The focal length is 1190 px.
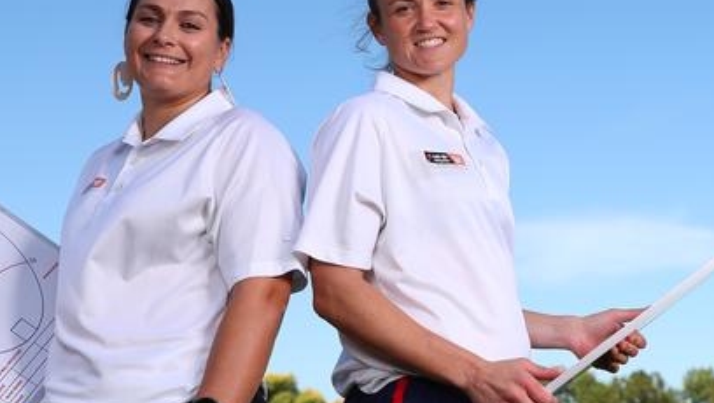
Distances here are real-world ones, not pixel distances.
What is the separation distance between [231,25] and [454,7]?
0.69 m

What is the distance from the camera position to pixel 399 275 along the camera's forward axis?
328 centimetres

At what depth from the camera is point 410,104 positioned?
3.58 meters

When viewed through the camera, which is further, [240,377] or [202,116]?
[202,116]

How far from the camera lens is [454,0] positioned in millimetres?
3694

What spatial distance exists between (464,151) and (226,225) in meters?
0.82

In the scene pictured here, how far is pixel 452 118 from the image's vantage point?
363 cm

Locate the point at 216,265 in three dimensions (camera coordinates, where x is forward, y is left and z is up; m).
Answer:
(3.18, 0.38, -0.17)

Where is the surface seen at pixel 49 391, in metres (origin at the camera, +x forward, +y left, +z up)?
(3.26, 0.85, -0.52)

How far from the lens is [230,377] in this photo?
2928 millimetres

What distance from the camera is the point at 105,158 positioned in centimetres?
381

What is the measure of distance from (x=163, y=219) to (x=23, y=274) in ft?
3.86

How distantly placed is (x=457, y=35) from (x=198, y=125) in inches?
33.8

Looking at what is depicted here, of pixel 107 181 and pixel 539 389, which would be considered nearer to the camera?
pixel 539 389

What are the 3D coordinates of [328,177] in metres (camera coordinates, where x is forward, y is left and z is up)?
(3.33, 0.08, 0.07)

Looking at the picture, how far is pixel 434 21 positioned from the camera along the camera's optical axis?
3.65 m

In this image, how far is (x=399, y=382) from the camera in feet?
10.5

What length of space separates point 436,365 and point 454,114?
0.86m

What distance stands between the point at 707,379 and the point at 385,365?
70108mm

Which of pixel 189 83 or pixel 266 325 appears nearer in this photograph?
pixel 266 325

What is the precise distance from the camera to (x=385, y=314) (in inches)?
123
